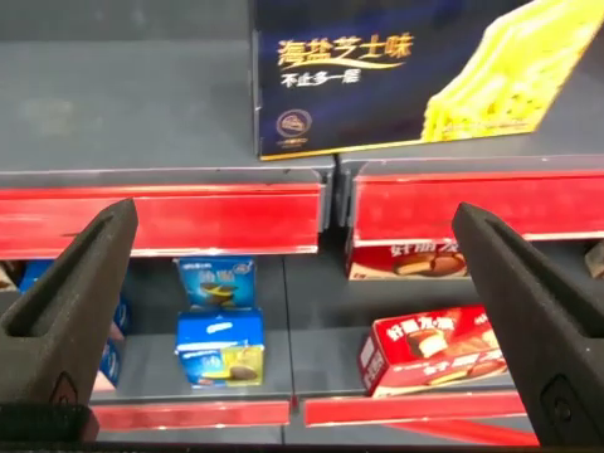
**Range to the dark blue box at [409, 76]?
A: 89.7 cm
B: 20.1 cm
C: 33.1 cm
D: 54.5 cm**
B

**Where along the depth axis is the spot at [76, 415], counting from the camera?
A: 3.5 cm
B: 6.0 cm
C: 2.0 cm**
B

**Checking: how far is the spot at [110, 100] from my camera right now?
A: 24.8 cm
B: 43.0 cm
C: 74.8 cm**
A

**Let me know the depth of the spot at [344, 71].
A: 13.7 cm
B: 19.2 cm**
B

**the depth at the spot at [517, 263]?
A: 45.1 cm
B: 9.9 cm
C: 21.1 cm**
B

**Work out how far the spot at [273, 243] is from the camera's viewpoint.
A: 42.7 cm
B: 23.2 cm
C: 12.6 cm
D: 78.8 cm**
B

